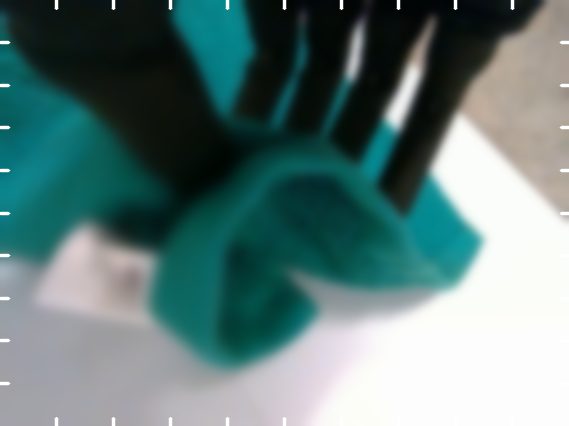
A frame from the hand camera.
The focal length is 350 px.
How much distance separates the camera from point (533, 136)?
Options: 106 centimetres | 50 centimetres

50 centimetres

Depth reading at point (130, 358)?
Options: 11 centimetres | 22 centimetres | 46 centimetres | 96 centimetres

11 centimetres

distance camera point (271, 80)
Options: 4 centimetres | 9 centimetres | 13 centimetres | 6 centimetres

13 centimetres

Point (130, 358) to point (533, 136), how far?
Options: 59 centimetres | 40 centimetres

59 centimetres

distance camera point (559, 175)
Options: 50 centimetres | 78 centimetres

50 centimetres

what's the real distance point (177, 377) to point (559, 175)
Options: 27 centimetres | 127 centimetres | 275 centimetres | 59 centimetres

59 centimetres

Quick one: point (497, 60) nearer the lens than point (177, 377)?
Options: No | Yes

No

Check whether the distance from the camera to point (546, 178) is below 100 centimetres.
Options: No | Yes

Yes

